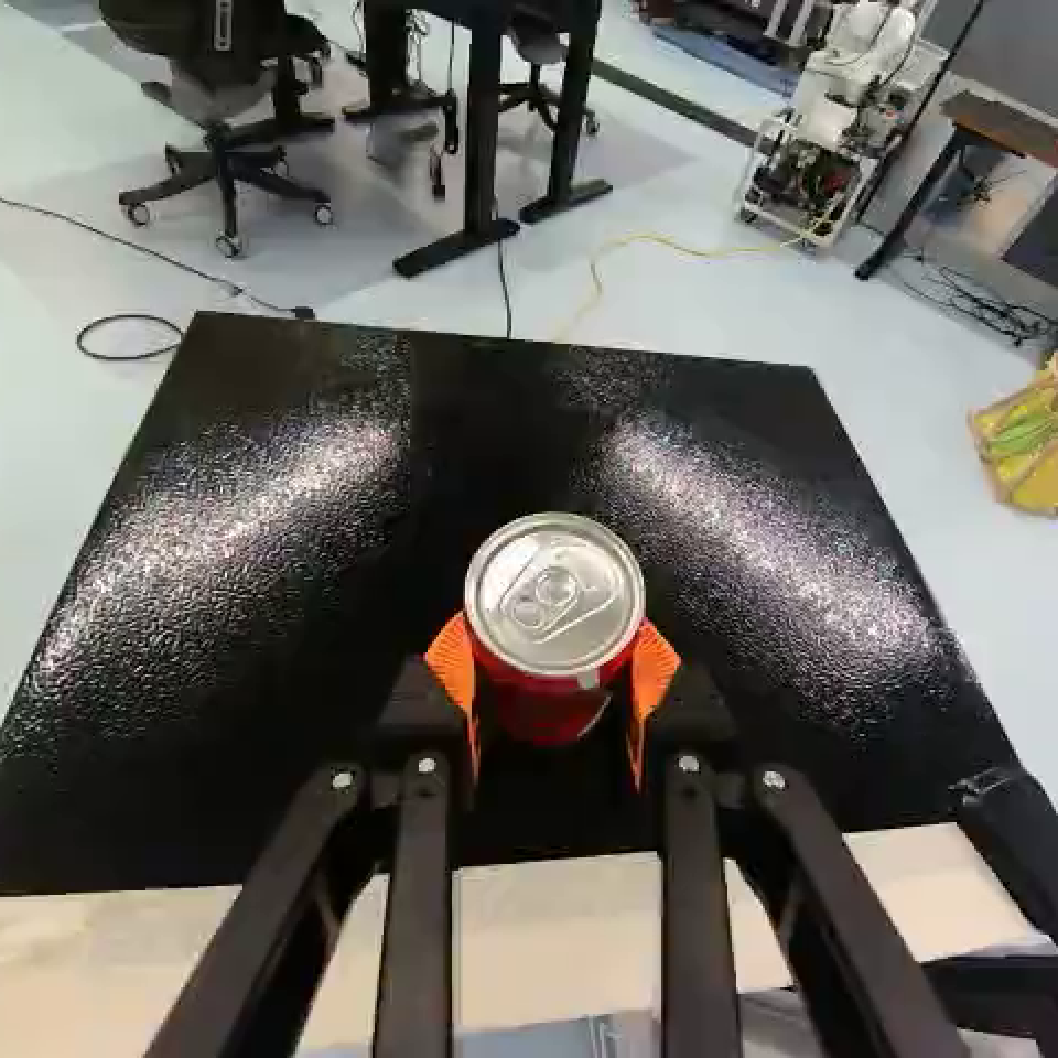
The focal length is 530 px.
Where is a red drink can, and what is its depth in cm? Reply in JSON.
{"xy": [556, 589], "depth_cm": 16.9}
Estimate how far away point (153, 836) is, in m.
0.195
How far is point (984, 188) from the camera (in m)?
2.356
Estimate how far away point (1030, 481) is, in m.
1.628
